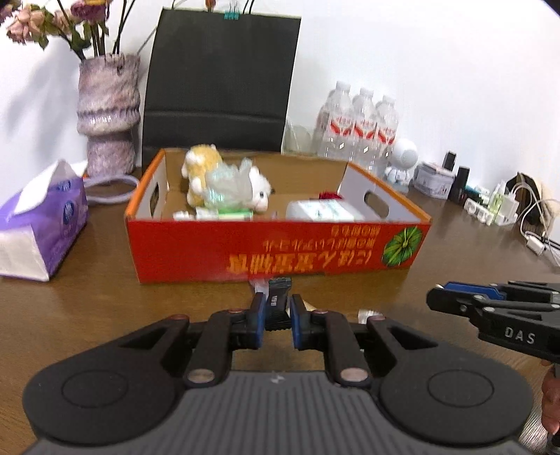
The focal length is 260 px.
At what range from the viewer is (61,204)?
21.3cm

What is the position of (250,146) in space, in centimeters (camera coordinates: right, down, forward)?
(-5.1, -16.2, 45.6)

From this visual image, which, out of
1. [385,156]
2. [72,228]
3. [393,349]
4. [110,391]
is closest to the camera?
[110,391]

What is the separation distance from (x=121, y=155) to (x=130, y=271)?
1.011 feet

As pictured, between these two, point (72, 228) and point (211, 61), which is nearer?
point (72, 228)

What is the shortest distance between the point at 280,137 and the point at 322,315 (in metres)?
0.41

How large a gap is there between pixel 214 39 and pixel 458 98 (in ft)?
2.34

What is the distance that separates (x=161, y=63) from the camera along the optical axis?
1.124 ft

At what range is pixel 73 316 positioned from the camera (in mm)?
172

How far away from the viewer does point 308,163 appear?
0.44 meters

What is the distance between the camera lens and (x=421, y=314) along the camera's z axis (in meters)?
0.24

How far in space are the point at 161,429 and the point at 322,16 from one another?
2.192ft

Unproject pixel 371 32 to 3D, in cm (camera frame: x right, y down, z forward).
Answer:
(22.3, -48.7, 45.9)

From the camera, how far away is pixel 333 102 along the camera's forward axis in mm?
516

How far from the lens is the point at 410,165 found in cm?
60.1

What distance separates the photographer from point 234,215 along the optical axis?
0.29 m

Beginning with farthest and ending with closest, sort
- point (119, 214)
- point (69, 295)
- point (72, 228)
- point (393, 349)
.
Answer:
1. point (119, 214)
2. point (72, 228)
3. point (69, 295)
4. point (393, 349)

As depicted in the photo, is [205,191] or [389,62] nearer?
[205,191]

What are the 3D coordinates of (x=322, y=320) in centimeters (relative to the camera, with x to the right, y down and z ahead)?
(1.8, 3.4, 9.9)

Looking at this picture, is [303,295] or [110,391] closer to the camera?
[110,391]

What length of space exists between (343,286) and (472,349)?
167mm

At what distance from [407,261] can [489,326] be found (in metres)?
0.19

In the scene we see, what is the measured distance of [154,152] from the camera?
1.362ft
